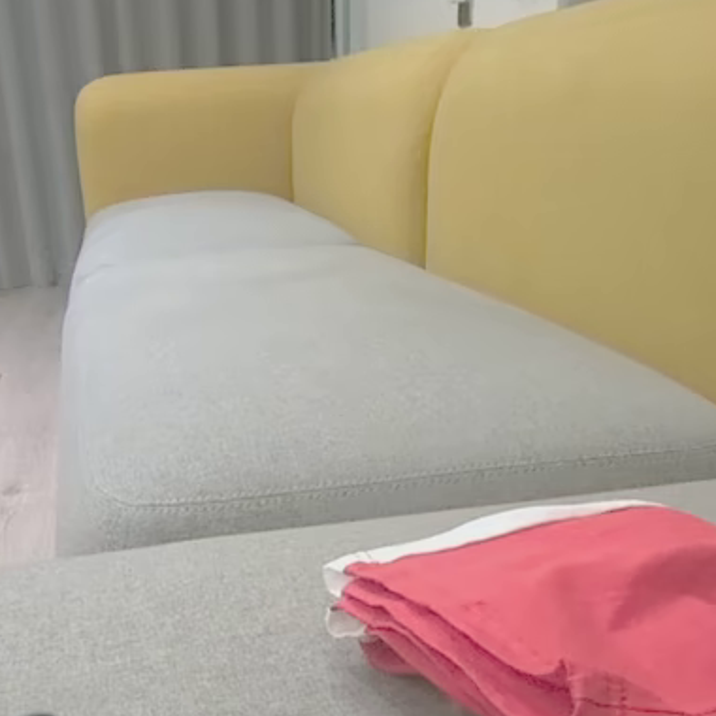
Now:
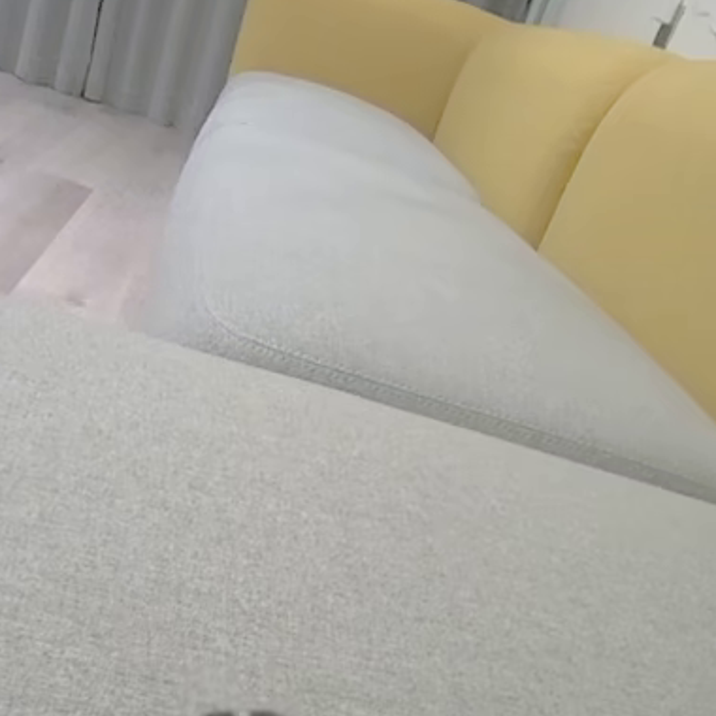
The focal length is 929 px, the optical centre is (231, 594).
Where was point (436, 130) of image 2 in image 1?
[291, 189]
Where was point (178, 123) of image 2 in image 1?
[59, 280]
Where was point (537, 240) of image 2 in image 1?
[421, 258]
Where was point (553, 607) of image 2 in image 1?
out of view
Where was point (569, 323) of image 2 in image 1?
[474, 336]
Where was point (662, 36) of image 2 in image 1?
[464, 14]
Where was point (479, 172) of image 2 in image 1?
[349, 209]
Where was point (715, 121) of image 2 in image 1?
[538, 79]
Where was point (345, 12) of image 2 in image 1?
[171, 118]
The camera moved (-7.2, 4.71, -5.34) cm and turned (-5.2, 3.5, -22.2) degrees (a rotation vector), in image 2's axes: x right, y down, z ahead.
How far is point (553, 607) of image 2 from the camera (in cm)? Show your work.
In image 1: out of view, so can't triangulate
Depth ≈ 37.7 cm
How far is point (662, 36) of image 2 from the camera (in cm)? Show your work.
In image 1: (464, 14)
Lens distortion: too large to triangulate
Depth ≈ 207.7 cm
